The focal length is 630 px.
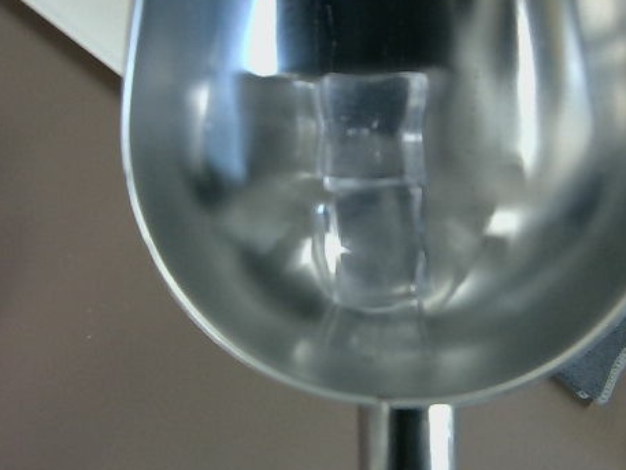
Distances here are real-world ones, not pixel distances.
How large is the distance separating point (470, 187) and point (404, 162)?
1.5 cm

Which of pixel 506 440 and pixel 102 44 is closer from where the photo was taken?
pixel 506 440

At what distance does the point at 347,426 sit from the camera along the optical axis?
0.365 m

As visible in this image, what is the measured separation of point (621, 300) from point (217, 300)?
0.079 meters

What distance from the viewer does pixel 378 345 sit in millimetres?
122

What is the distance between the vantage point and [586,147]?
13.3 cm

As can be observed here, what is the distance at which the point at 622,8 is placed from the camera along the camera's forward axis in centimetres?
13.0

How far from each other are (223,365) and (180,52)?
0.260 metres

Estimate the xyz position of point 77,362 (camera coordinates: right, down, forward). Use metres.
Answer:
(-0.132, 0.071, 0.364)

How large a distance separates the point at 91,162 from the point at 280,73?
284 millimetres

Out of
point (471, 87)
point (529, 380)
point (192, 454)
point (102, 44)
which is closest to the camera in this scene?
point (529, 380)

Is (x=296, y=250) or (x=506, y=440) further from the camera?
(x=506, y=440)

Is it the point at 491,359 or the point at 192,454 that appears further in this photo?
the point at 192,454

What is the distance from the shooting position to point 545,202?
0.441 ft

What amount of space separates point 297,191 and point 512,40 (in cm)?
5.7

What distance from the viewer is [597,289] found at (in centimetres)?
12.5

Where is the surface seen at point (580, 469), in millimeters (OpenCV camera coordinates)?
(157, 138, 368)

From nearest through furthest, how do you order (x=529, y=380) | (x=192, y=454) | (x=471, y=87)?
(x=529, y=380) < (x=471, y=87) < (x=192, y=454)

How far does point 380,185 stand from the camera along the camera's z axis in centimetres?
13.5

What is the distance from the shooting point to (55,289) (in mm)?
373

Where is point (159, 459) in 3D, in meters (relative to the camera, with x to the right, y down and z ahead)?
(-0.084, 0.123, 0.354)

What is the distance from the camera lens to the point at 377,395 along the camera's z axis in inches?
4.27
